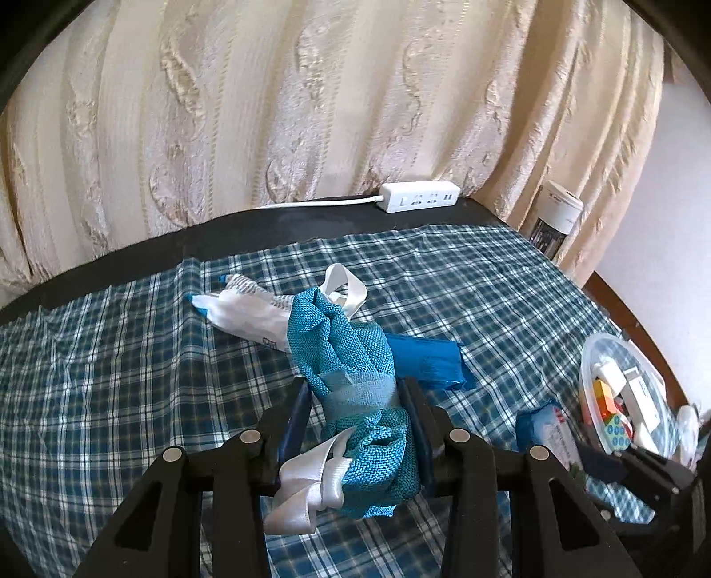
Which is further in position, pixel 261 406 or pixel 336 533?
pixel 261 406

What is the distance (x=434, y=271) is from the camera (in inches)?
13.27

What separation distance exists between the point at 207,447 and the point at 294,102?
1.225ft

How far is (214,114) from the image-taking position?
0.229m

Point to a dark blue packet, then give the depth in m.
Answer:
(425, 363), 0.214 m

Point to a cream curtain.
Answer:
(311, 98)

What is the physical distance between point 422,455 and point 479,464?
0.068ft

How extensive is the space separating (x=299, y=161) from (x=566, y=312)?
1.482ft

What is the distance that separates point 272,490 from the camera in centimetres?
6.3

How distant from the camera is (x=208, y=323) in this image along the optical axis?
0.232m

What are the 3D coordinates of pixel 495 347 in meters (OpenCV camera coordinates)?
(0.147, 0.038, 0.263)

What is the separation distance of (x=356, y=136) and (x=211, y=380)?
0.368 m

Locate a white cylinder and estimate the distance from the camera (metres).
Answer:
(556,218), 0.515 metres

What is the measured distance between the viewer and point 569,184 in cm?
52.5

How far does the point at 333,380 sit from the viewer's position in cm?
10.5

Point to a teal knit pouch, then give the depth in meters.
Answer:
(351, 356), 0.109 meters

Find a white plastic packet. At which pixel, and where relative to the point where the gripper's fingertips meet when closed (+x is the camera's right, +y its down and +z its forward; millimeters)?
(242,314), offset (-89, -33, 70)

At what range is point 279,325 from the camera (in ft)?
0.664

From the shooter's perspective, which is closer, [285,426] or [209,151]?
[285,426]

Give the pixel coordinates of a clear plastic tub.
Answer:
(596, 356)

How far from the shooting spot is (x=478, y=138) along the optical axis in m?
0.410

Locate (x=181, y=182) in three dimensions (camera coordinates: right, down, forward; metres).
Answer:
(-0.232, -0.172, 0.277)

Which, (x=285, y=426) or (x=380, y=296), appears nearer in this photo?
(x=285, y=426)
